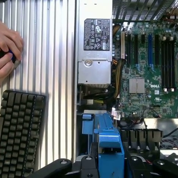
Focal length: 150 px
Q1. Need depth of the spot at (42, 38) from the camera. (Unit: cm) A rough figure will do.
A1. 46 centimetres

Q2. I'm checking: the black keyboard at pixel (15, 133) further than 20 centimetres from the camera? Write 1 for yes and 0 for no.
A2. 1

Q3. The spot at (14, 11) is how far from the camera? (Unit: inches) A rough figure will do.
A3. 19 inches

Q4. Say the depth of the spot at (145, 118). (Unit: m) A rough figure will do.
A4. 0.41 metres

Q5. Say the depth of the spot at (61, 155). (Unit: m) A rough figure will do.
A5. 0.44 metres

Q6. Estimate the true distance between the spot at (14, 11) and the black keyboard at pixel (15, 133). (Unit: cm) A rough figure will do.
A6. 37 centimetres

